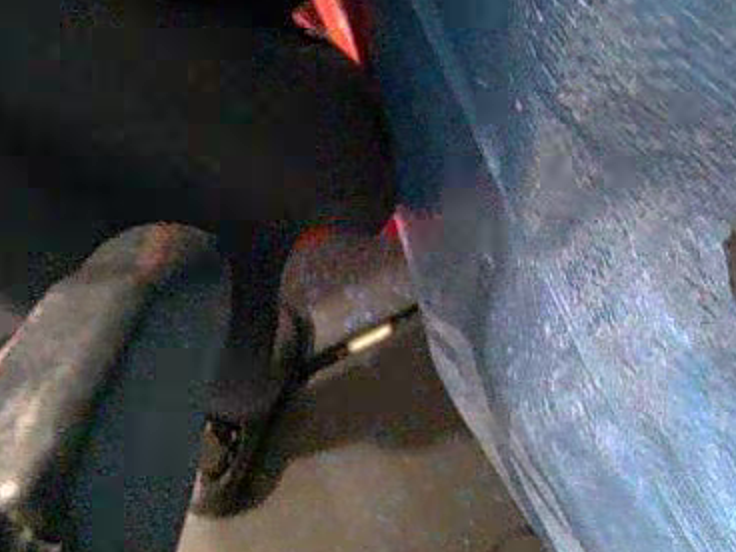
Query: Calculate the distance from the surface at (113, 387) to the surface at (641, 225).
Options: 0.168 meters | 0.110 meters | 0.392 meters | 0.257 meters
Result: 0.110 meters
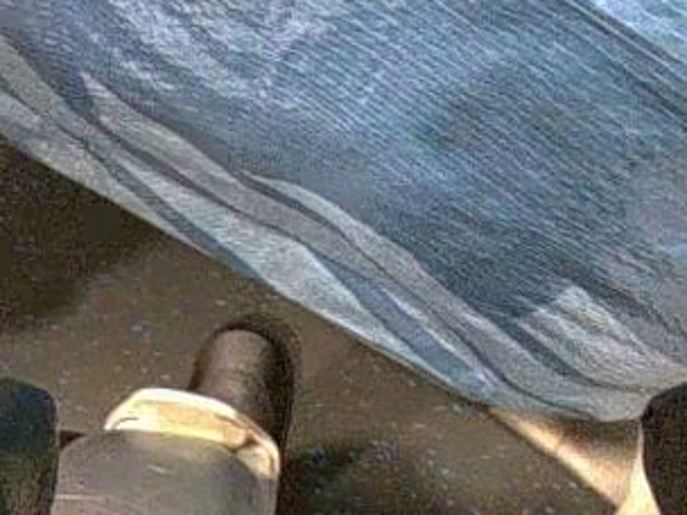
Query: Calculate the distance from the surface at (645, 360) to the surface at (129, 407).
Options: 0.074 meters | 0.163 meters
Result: 0.163 meters
